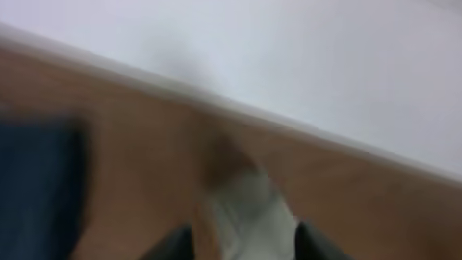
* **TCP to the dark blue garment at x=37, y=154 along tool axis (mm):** 282
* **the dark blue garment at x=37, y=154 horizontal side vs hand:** left
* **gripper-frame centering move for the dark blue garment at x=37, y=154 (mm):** left by 327, then down by 121
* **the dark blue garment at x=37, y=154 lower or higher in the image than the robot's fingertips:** higher
